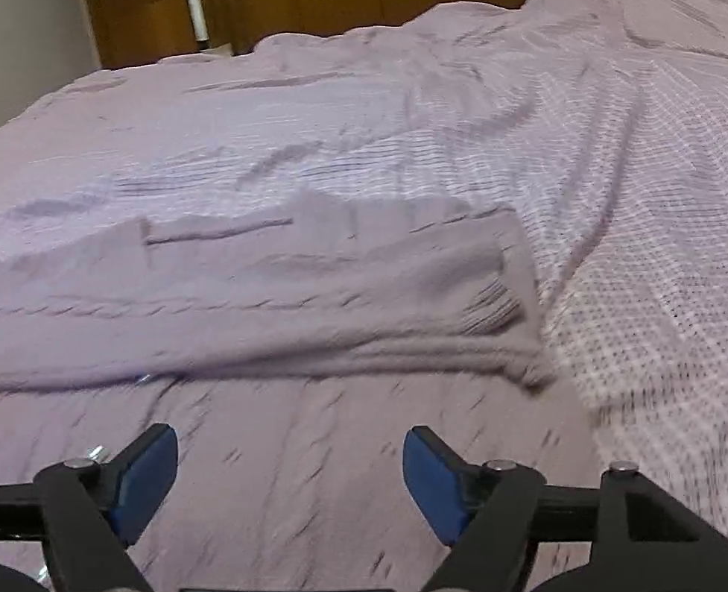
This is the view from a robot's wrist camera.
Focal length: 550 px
Relative to the camera, the spot at pixel column 697, row 88 sits at a depth of 0.554 m.
Between the spot at pixel column 435, row 346 and the spot at pixel column 462, row 240, the more distant from the lens is the spot at pixel column 462, row 240.
Seen from the camera, of the spot at pixel column 697, row 65 and the spot at pixel column 589, row 166 the further one is the spot at pixel column 697, row 65.
Measured from the camera, the spot at pixel column 391, row 382 is 0.288 m away.
The distance of the spot at pixel column 325, row 400 from the spot at pixel column 435, row 346 is about 0.066 m.
The distance separating the spot at pixel column 391, row 382 and the spot at pixel column 589, row 166 is roughly 0.329 m.
In this image, the depth of the spot at pixel column 325, row 400 is roughly 0.281 m.
